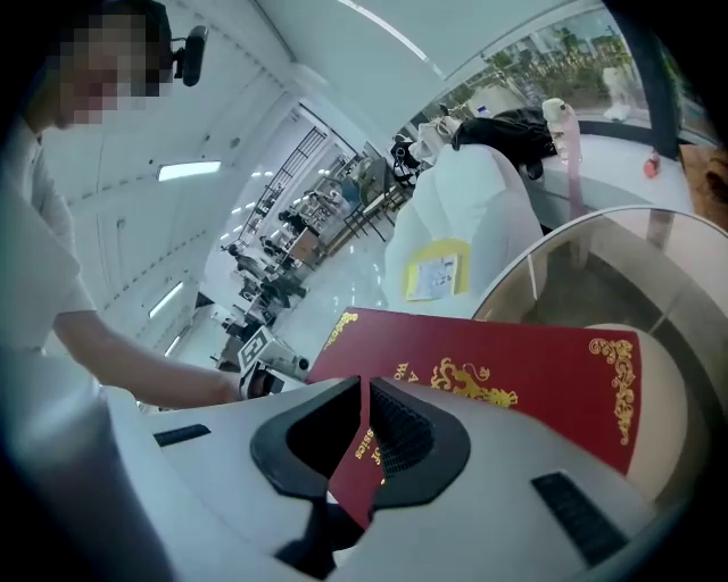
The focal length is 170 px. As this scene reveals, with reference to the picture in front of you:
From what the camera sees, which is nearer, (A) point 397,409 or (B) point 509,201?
(A) point 397,409

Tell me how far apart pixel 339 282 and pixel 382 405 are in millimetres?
2238

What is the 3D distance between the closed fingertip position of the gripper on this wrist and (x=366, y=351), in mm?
60

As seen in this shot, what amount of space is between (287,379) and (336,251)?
10.930ft

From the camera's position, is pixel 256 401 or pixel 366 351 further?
pixel 366 351

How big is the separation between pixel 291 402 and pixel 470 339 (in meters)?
0.130

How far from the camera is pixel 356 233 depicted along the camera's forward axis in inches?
117.00

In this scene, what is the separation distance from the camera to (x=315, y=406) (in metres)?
0.065

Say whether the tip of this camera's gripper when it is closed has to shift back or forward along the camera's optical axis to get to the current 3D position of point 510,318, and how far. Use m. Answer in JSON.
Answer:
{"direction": "forward", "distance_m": 0.142}

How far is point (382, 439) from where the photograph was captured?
80 millimetres

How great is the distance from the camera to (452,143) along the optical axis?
17.58 inches

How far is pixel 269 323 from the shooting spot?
4.239 meters

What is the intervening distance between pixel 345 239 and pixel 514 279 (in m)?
3.259

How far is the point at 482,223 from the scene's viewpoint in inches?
15.13

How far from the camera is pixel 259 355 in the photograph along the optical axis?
0.201m

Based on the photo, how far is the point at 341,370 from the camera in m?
0.168

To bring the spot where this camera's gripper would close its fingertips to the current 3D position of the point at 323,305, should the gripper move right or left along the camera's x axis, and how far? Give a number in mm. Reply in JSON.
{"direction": "left", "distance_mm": 579}

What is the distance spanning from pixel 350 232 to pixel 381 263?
1.779 m

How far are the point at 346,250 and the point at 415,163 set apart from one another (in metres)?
1.781

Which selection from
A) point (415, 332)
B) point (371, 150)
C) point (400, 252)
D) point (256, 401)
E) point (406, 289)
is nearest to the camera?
point (256, 401)

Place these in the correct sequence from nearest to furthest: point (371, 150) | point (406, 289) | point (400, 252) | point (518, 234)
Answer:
point (518, 234)
point (406, 289)
point (400, 252)
point (371, 150)

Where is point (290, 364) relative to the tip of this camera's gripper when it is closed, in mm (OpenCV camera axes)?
(-106, 51, 124)

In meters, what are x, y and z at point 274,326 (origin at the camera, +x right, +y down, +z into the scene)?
(-2.236, 0.808, 3.831)

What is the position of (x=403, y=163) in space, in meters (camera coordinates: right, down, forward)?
(0.350, -1.275, 1.432)

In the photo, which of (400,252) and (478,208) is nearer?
(478,208)

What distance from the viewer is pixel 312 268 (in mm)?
3863

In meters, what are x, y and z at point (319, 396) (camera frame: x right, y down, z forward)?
(-0.024, 0.051, 0.076)
